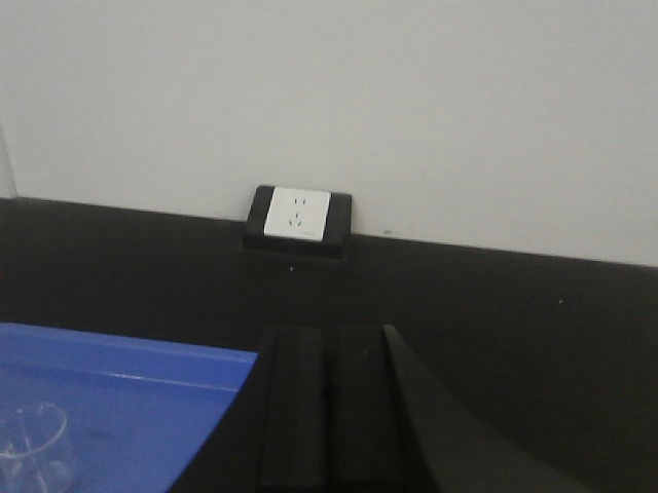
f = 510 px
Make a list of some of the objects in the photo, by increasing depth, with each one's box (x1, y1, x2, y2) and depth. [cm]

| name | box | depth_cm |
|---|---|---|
| blue tray | [0, 323, 257, 493] | 45.4 |
| black power outlet box | [243, 185, 352, 259] | 72.6 |

